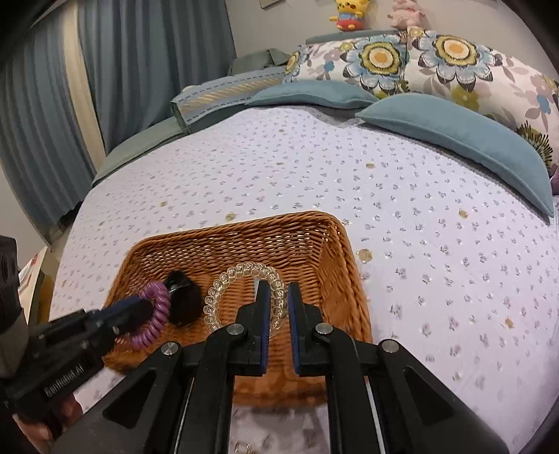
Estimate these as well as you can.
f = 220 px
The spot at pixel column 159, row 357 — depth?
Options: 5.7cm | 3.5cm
5.7cm
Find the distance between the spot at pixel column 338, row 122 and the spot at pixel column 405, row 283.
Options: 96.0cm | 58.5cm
58.5cm
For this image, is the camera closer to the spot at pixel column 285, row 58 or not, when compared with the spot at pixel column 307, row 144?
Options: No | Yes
No
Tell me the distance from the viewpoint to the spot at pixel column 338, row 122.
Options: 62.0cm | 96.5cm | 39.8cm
62.0cm
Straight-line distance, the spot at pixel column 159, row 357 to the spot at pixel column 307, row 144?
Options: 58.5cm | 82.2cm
58.5cm
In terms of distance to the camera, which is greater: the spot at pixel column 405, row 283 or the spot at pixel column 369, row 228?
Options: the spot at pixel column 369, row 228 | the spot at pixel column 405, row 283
the spot at pixel column 369, row 228
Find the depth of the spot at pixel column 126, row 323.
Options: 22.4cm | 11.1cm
11.1cm
